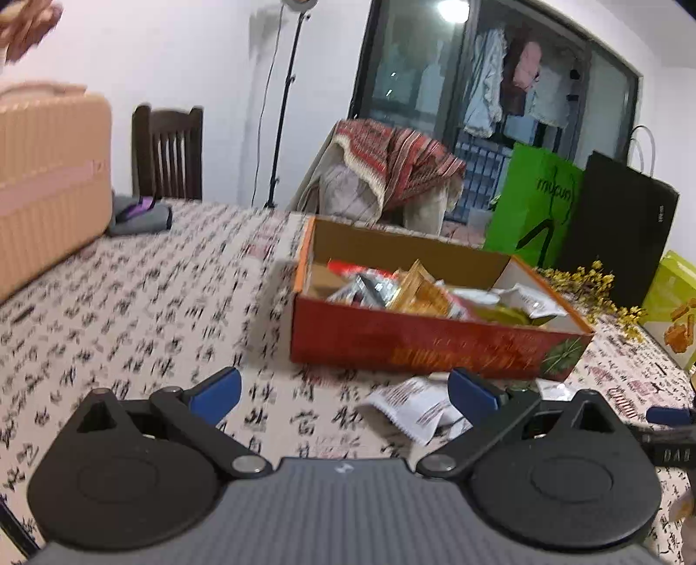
pixel [440, 22] camera distance:
150.7 cm
how much farther pixel [573, 114] is than pixel [410, 51]:
53.9 cm
3D dist pixel [272, 449] to pixel [617, 207]:
77.7 cm
pixel [573, 114] → pixel [308, 441] length:
342.8 cm
